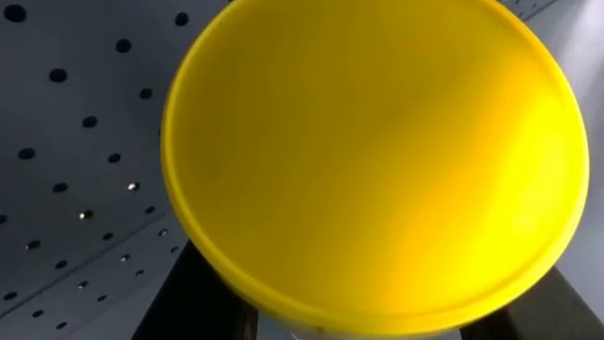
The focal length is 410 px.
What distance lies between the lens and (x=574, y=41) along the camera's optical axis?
40.0 centimetres

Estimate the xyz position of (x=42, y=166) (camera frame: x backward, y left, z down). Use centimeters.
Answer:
(-17.3, 10.7, -0.1)

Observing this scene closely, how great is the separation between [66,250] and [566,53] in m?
0.446

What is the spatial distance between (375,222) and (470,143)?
2.0cm

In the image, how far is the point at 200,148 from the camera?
6.3 centimetres

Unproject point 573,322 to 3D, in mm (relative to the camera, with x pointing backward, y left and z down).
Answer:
(-68, -47, 26)

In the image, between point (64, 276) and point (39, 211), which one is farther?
point (64, 276)

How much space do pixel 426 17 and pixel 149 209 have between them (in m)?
0.203

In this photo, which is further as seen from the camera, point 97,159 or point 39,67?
point 97,159

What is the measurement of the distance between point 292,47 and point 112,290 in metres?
0.240

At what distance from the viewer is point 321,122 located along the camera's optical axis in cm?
6.7

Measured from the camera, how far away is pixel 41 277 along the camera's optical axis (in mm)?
215

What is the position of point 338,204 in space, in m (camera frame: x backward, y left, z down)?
(-0.061, -0.006, 0.005)

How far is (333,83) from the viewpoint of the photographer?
0.069 metres

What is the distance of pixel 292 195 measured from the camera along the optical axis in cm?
6.2

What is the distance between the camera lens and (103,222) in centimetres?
21.8

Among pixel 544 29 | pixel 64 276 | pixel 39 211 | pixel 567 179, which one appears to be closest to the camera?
pixel 567 179

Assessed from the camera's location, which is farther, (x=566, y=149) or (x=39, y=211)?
(x=39, y=211)

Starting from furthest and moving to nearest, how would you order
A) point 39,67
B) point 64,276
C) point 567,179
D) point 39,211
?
point 64,276
point 39,211
point 39,67
point 567,179

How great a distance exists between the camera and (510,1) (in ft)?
1.226

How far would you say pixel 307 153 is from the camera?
0.212 ft

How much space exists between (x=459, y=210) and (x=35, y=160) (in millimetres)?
171

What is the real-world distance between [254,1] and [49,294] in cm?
22.4
